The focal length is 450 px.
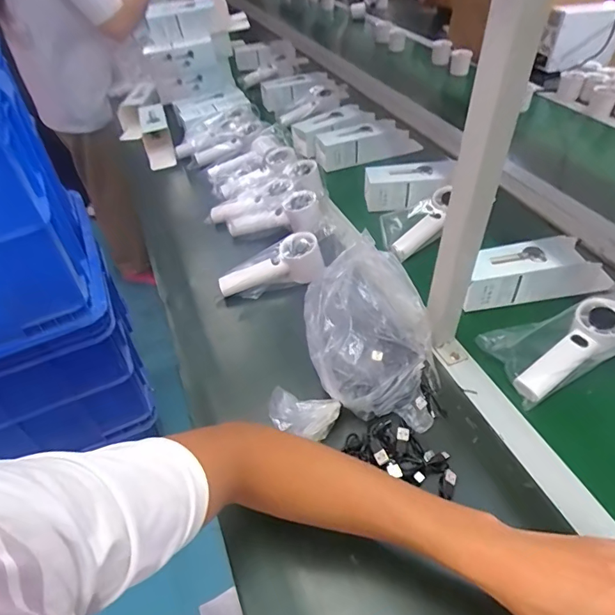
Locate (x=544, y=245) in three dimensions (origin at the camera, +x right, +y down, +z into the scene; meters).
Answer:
(0.337, -0.087, 0.642)

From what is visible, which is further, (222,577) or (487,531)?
(222,577)

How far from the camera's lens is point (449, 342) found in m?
0.579

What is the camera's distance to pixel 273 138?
95.6 cm

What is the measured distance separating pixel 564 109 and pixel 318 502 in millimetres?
1320

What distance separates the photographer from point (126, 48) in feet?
4.314

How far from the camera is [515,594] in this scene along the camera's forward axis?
294mm

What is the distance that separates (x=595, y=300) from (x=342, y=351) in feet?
1.092

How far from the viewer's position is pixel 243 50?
1.372 metres

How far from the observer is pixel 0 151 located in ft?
1.761

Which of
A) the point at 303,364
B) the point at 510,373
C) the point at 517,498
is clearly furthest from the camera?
the point at 303,364

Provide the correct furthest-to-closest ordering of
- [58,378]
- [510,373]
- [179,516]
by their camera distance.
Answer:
[58,378], [510,373], [179,516]

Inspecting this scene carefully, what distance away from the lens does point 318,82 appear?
1247mm

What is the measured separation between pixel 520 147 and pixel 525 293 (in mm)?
978

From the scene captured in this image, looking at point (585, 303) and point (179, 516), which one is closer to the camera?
point (179, 516)

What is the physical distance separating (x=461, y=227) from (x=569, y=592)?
31.3 centimetres

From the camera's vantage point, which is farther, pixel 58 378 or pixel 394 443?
pixel 58 378

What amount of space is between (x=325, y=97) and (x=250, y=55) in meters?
0.447

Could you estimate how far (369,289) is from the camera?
21.27 inches

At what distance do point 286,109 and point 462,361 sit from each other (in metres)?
0.919

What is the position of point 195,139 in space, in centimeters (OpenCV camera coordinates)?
(-27.7, -41.8, 112.3)

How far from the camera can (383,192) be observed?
814 millimetres

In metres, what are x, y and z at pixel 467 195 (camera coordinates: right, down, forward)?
(0.152, -0.106, 0.431)
